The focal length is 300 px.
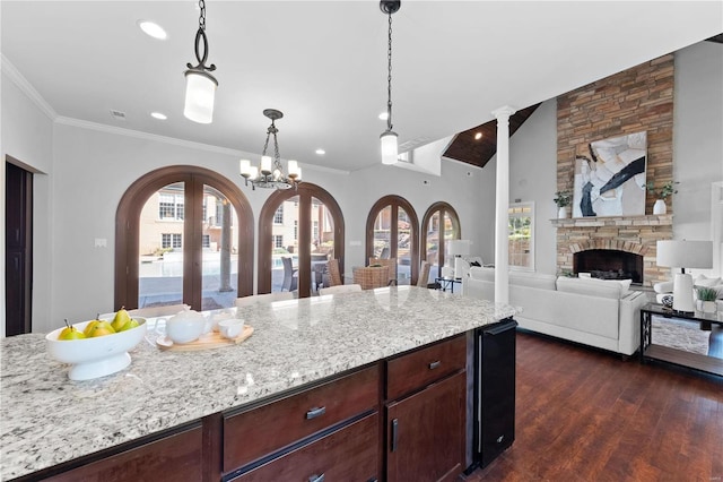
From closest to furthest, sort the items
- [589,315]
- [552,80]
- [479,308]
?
[479,308], [552,80], [589,315]

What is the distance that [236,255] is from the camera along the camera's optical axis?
4.90m

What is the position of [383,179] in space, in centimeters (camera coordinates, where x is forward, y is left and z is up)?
(682, -49, 138)

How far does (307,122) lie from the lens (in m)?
3.57

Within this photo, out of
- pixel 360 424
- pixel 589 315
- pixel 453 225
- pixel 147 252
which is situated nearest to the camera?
pixel 360 424

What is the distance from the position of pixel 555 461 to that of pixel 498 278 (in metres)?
1.73

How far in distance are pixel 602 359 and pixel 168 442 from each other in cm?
415

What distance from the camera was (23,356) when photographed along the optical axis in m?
1.13

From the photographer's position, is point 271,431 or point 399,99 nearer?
point 271,431

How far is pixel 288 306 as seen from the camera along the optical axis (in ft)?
6.43

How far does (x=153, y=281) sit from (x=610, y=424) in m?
5.20

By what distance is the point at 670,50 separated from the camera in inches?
85.2

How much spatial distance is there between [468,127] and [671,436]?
329 centimetres

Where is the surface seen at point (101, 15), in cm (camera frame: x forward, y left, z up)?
(186, 159, 137)

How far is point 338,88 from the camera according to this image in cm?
275

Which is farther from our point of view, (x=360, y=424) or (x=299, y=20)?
(x=299, y=20)

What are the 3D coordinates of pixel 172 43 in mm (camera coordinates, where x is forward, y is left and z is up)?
(2105, 1307, 1362)

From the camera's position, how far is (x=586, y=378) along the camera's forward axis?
2938 millimetres

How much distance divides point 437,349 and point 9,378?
1587 mm

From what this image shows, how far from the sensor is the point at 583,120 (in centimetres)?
720

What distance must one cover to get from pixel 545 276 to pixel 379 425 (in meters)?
3.60

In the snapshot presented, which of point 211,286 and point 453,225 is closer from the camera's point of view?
point 211,286

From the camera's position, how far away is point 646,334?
3486 mm
